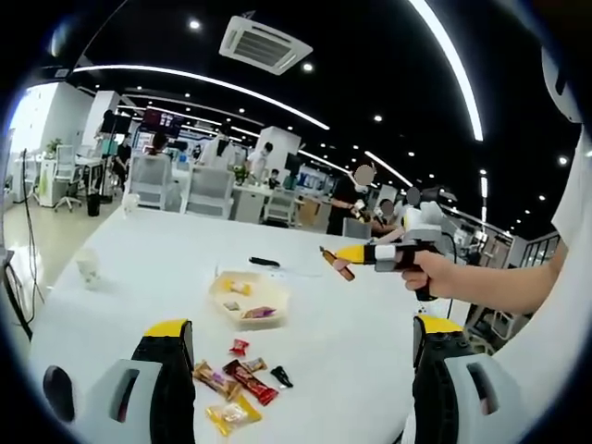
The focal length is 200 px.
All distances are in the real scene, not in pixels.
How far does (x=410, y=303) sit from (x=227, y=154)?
7.666 ft

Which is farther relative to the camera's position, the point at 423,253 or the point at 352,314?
the point at 352,314

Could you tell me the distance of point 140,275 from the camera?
1.248 feet

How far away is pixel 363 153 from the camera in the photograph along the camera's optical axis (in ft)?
17.167

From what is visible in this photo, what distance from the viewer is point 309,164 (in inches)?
215.28

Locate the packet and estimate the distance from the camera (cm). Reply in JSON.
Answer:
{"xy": [339, 265], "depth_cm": 31.8}

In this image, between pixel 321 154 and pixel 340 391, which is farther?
pixel 321 154

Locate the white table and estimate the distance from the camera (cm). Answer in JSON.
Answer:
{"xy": [139, 277], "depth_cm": 37.0}

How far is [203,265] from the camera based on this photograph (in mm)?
561

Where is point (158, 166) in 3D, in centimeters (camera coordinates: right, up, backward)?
(-139.7, 61.5, -150.8)

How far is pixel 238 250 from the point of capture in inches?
29.83

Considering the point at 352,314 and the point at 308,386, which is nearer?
the point at 308,386

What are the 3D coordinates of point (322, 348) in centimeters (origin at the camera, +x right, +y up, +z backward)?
(5.2, -27.0, -38.3)

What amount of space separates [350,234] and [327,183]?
13.071 feet

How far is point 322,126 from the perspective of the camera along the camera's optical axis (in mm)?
4114

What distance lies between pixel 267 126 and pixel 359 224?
487.0 cm

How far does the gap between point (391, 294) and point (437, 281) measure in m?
0.584

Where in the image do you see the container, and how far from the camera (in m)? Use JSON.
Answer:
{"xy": [248, 298], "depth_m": 0.482}

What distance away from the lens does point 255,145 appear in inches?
222.79

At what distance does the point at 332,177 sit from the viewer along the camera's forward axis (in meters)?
5.471

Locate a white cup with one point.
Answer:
[88,268]
